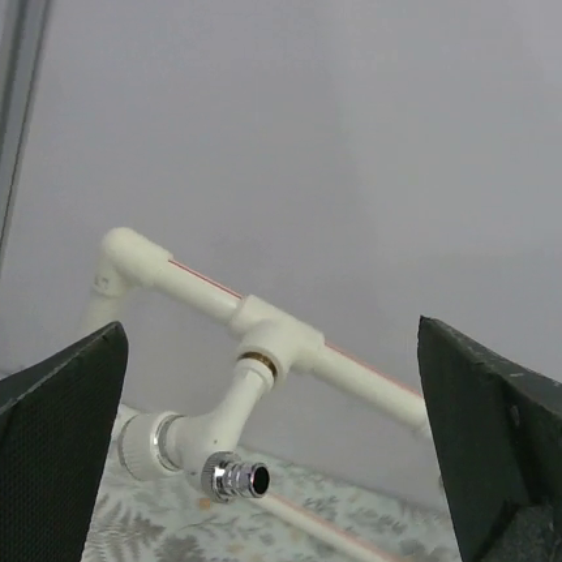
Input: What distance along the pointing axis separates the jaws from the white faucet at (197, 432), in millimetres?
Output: ~28 mm
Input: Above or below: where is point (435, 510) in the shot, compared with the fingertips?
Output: below
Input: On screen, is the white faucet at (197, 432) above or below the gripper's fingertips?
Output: below
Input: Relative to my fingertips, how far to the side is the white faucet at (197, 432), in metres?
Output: left by 0.042 m
